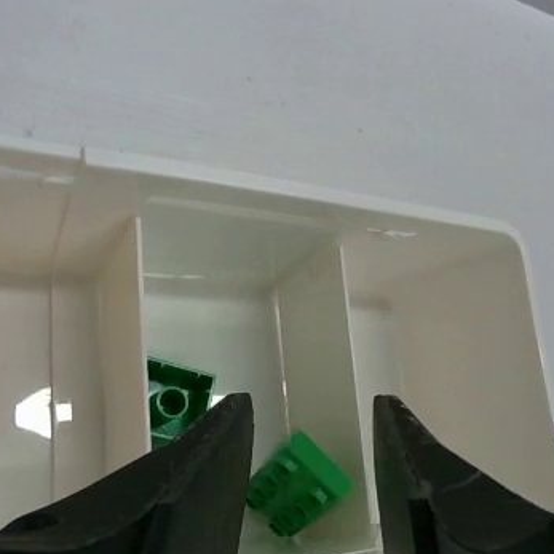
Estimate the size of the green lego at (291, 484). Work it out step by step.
Actual size: about 3.3 cm
Opposite edges: (267, 460), (321, 514)
Size in the image = sqrt((321 - 267)^2 + (514 - 460)^2) = 76 px
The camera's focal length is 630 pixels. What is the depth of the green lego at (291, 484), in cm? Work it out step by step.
Depth = focal length * actual size / size in the image = 630 * 3.3 / 76 = 27.4 cm
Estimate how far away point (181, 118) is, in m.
0.323
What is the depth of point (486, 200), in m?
0.435
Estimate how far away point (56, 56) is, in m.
0.296
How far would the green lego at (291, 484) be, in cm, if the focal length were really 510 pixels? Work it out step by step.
Depth = focal length * actual size / size in the image = 510 * 3.3 / 76 = 22.1 cm
